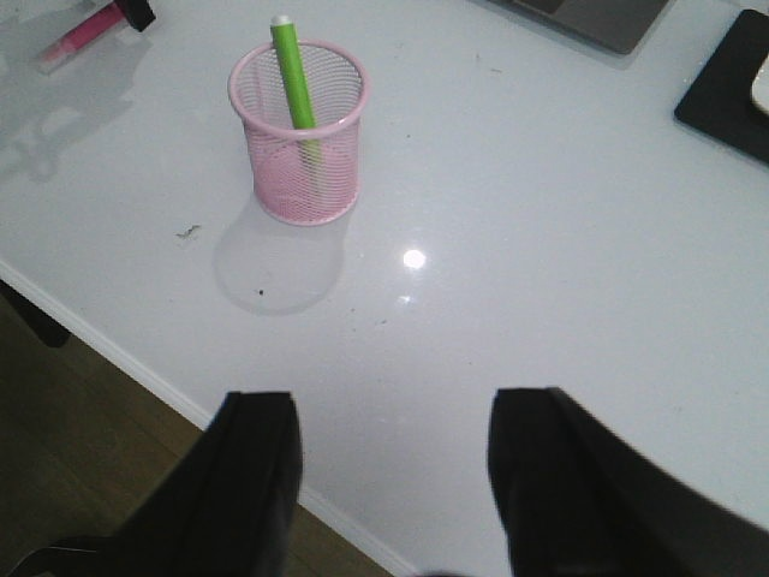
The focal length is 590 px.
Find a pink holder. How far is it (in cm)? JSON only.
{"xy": [305, 168], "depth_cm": 38.7}
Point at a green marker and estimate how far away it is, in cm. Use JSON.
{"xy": [281, 27], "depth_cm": 37.6}
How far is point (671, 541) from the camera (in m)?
0.072
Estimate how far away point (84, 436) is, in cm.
115.7
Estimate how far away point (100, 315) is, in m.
0.401
